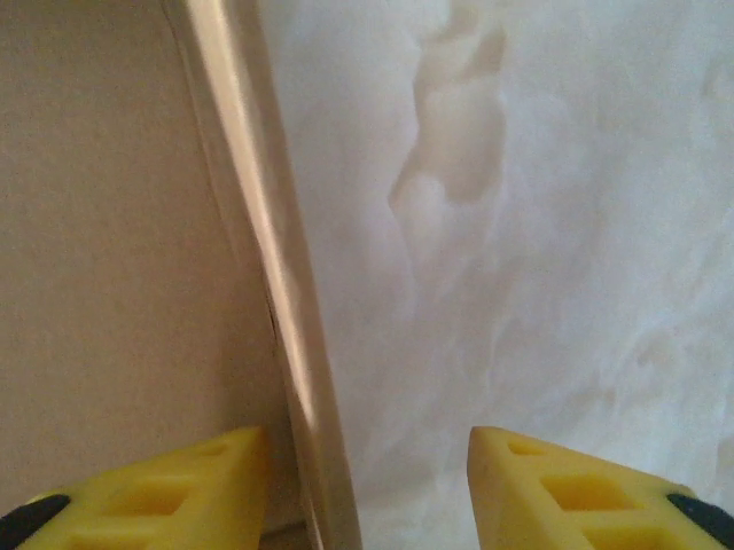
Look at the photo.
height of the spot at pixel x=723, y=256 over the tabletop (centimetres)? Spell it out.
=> Zero centimetres.
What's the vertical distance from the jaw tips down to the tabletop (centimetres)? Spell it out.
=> Three centimetres.
